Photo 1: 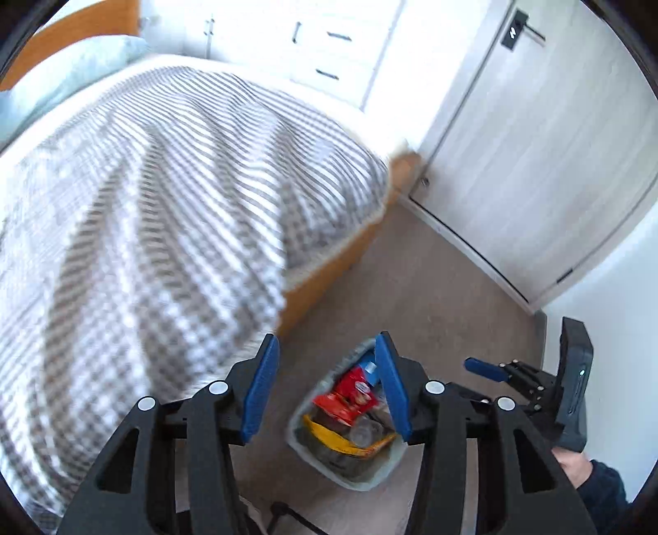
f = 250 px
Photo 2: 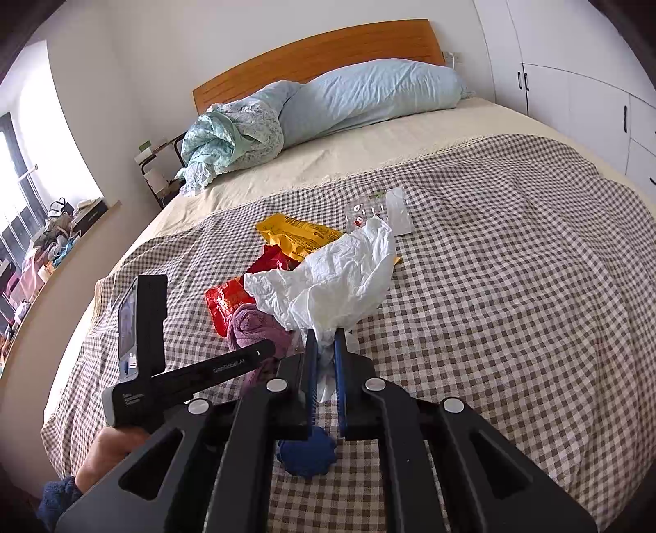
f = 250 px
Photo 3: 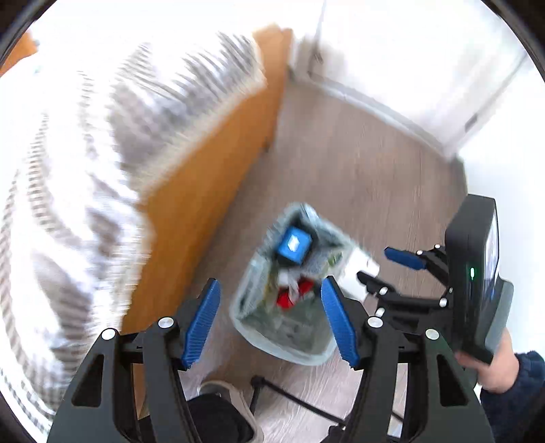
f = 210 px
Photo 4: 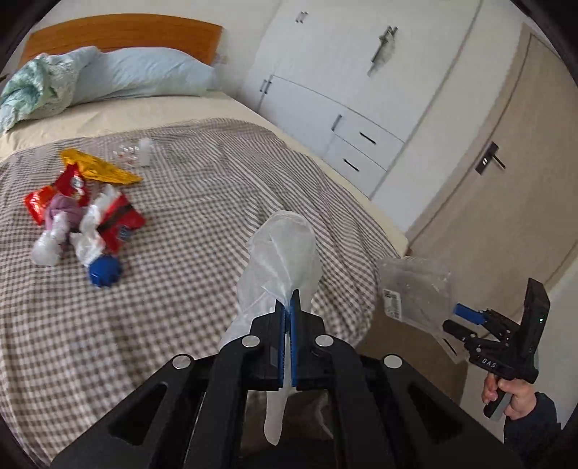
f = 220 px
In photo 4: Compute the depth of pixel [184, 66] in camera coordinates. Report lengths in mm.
846 mm
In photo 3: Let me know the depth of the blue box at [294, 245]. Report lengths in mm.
447 mm
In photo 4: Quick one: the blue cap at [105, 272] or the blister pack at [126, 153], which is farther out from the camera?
The blister pack
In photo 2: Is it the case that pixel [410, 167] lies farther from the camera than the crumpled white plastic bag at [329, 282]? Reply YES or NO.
YES
